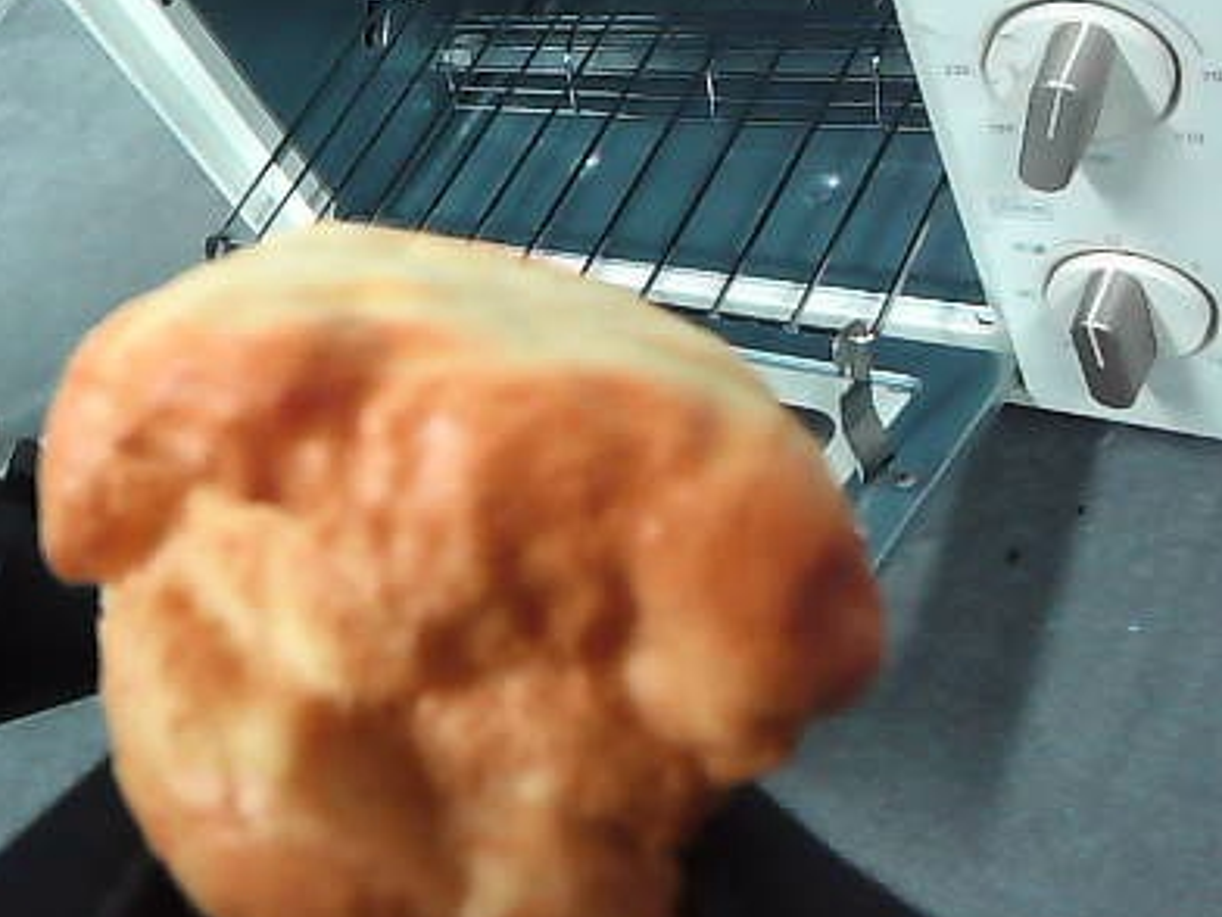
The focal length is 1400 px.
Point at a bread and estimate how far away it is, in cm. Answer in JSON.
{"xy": [447, 640], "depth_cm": 7.5}
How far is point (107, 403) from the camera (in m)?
0.082
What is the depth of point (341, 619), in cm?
7.5
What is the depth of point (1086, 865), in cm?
33.3
